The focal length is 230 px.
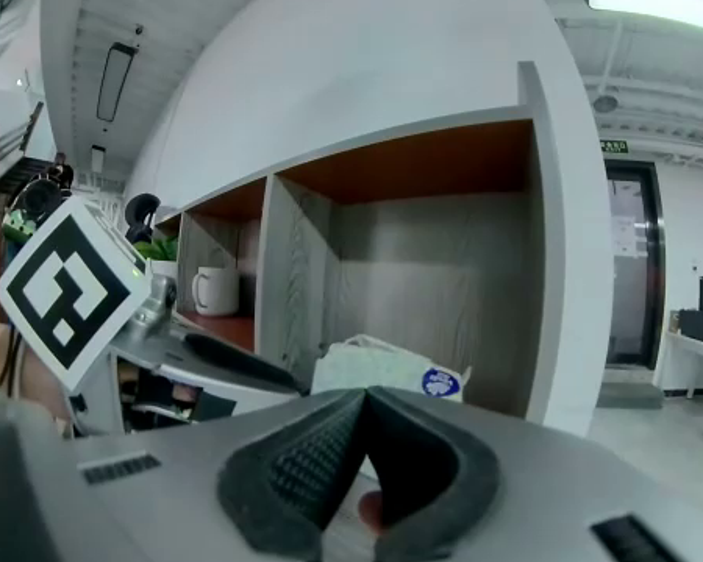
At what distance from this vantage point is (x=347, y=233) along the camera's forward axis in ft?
1.115

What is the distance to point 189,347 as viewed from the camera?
0.139m

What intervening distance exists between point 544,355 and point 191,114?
1.462m

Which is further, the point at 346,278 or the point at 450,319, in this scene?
the point at 346,278

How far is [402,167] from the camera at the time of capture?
0.206 m

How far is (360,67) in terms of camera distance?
0.328m

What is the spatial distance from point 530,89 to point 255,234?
49.5cm

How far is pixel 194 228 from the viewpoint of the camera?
1.418ft

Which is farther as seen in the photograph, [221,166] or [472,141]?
[221,166]

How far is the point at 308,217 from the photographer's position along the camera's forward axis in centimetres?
28.9

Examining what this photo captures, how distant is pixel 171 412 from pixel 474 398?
282mm

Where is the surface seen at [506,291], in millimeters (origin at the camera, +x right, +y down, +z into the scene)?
(164, 12, 222)

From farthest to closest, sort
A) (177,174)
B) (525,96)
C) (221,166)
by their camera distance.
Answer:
1. (177,174)
2. (221,166)
3. (525,96)

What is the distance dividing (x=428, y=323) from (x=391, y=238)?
4.67 inches

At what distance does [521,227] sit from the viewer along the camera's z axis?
0.213 metres

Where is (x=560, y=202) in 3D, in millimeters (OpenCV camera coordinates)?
(116, -43, 100)

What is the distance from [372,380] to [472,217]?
20.3cm

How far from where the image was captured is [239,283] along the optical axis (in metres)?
0.508

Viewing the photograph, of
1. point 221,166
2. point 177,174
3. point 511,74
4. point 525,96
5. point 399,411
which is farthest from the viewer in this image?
point 177,174

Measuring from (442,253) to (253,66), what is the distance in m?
0.819

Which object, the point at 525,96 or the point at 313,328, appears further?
the point at 313,328

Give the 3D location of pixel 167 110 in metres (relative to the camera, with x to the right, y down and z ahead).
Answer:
(-1.567, -1.412, 1.437)

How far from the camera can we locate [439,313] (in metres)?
0.264
